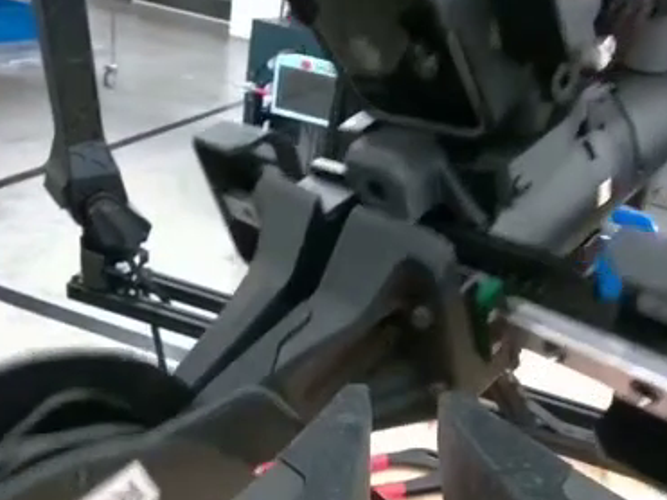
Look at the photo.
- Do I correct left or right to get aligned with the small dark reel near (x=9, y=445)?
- Left
